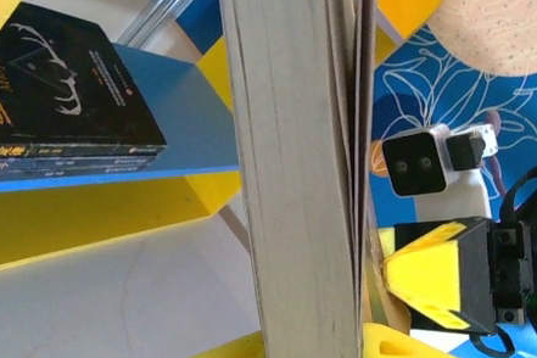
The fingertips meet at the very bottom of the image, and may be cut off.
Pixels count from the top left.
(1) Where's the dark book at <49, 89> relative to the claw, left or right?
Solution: left
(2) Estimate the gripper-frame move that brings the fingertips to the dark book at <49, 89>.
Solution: left by 20.3cm; down by 2.6cm; forward by 28.0cm
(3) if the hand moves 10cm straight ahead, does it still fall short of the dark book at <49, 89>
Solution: yes
